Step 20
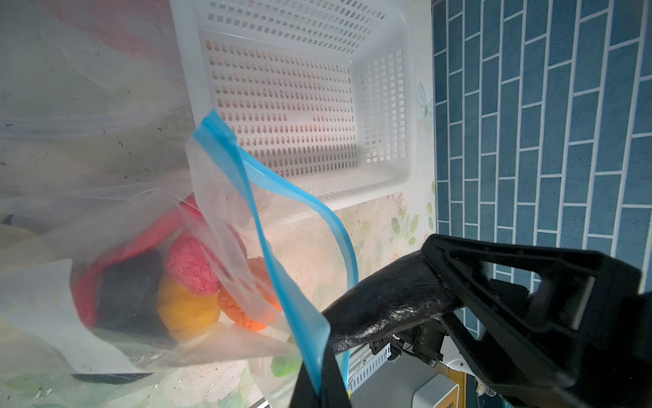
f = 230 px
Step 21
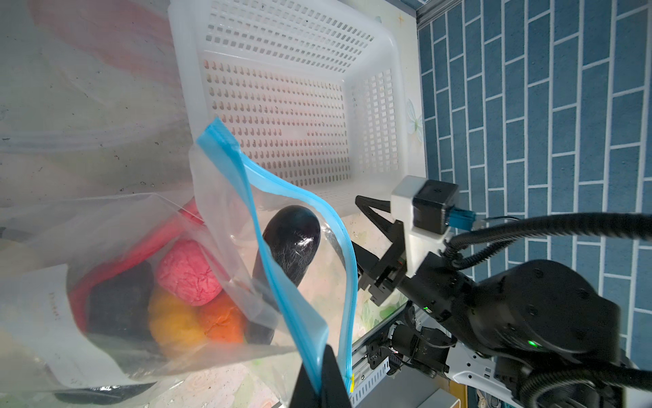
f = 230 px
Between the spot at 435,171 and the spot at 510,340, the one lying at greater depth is the spot at 435,171.
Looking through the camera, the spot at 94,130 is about 0.243m away.
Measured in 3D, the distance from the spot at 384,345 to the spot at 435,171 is 0.511m.
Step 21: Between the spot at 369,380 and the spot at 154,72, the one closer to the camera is the spot at 154,72.
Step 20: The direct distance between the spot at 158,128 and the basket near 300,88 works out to 0.217m.
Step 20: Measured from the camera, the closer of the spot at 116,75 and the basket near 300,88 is the spot at 116,75.
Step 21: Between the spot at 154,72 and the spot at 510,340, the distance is 0.429m.
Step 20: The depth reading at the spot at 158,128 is 0.271m.
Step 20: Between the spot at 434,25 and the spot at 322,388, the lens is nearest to the spot at 322,388.
